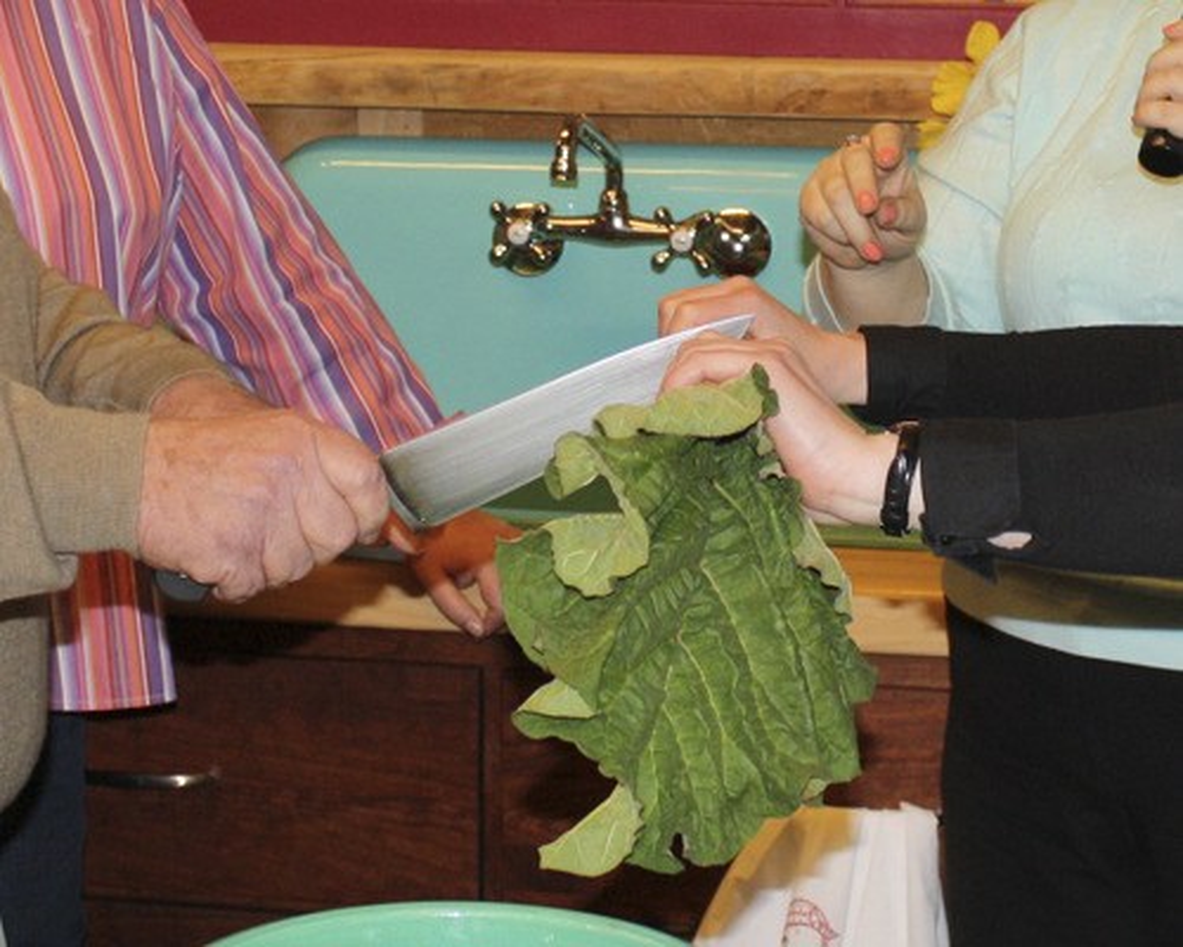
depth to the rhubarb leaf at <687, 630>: 78.1 inches.
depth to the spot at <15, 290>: 89.1 inches.
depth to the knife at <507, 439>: 79.0 inches.
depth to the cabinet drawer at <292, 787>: 108.2 inches.
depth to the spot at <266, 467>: 84.9 inches.
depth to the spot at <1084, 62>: 93.1 inches.
